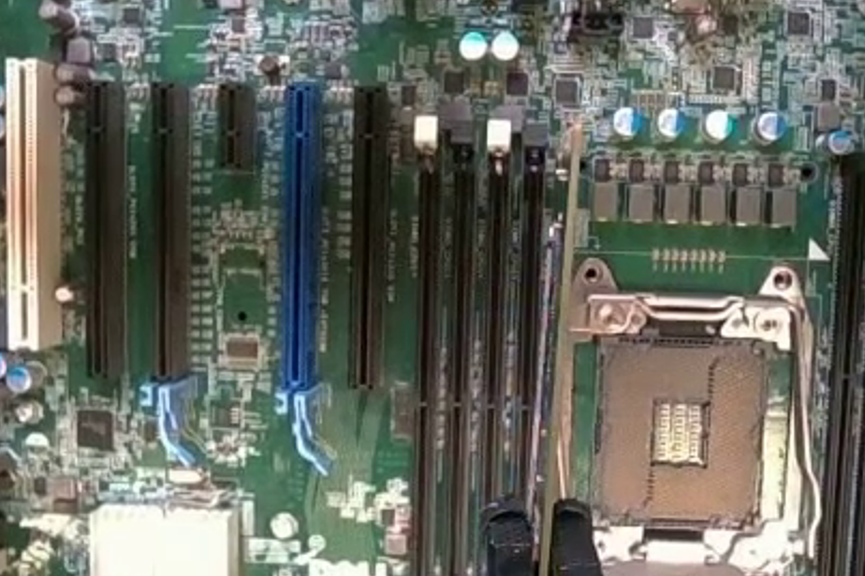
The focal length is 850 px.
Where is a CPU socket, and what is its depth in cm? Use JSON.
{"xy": [685, 415], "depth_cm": 25.5}
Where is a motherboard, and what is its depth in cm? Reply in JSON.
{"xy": [232, 308], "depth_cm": 26.1}
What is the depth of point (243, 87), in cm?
24.8
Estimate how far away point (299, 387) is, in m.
0.251
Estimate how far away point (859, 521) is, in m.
0.251
